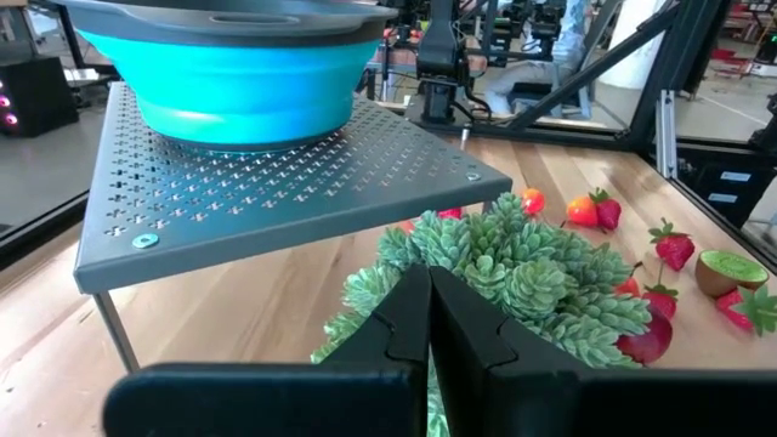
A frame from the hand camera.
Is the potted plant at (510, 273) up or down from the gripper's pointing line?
Down.
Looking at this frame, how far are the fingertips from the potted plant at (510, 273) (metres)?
0.067 meters.
